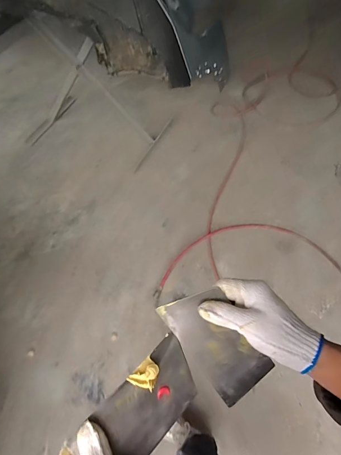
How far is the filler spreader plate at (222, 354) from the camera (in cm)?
37.1
